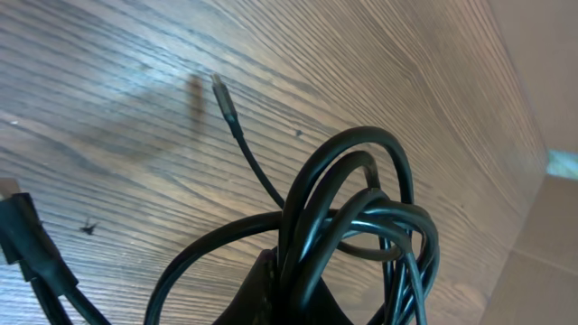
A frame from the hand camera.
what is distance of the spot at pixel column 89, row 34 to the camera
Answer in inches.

7 inches.

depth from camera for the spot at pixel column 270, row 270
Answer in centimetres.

8 centimetres.

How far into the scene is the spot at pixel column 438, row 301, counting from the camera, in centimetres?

55 centimetres.

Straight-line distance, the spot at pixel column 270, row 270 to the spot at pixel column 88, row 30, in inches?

7 inches.

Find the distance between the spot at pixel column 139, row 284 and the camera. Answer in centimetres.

22 centimetres.

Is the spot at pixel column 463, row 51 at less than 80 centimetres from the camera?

Yes.

